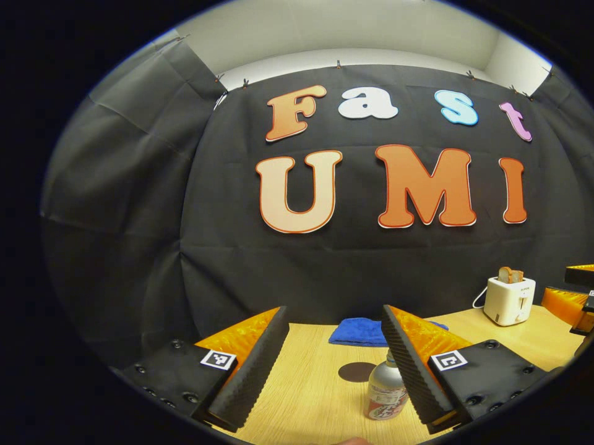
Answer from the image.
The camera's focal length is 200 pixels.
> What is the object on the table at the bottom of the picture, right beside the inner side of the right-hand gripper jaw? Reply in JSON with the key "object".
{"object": "silver and red can or bottle"}
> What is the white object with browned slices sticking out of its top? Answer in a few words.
A toaster with bread
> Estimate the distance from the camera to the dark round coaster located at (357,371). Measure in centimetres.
28.9 cm
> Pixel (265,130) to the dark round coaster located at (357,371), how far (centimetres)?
89.7 cm
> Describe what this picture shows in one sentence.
A fisheye view from a gripper shows its two jaws over a light wooden table with several household items, in front of a black cloth backdrop with colourful letters spelling "Fast UMI".
